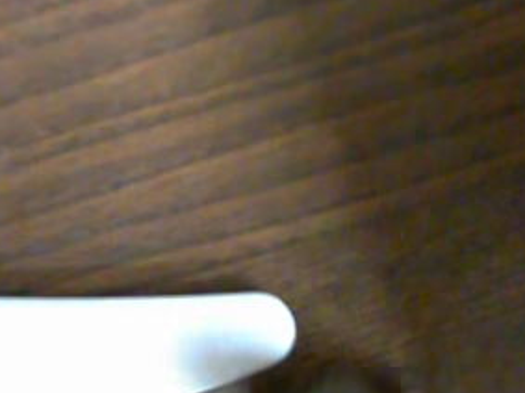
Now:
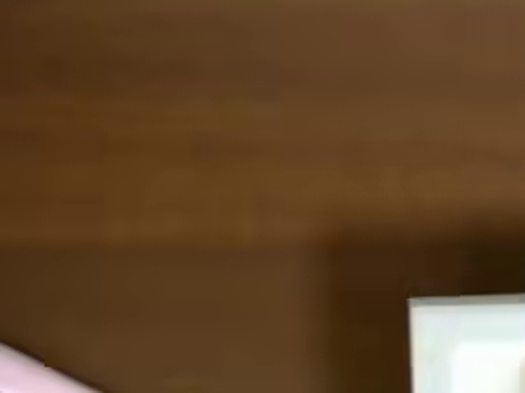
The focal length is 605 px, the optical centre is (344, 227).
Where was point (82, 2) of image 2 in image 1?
out of view
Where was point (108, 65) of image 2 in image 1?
out of view
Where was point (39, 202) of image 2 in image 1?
out of view
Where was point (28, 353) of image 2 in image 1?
out of view
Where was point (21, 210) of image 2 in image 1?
out of view
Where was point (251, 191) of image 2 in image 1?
out of view
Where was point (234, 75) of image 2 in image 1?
out of view
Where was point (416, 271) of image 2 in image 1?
out of view
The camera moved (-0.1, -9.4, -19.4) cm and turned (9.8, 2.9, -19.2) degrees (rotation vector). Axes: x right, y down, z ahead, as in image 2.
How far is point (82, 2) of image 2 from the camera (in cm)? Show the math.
Same point in image 1: out of view, so can't triangulate
Depth ~ 31.0 cm
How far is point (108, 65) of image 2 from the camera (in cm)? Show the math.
Same point in image 1: out of view, so can't triangulate
Depth ~ 30.7 cm
